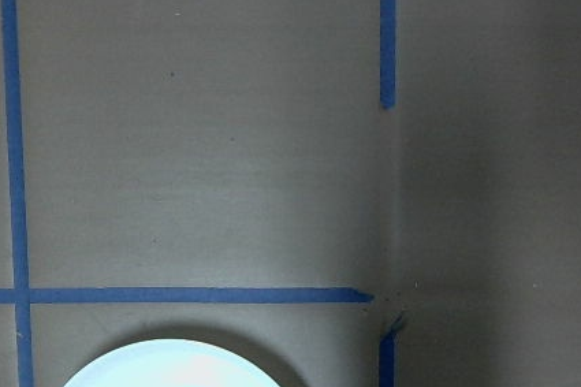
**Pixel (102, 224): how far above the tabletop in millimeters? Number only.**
0

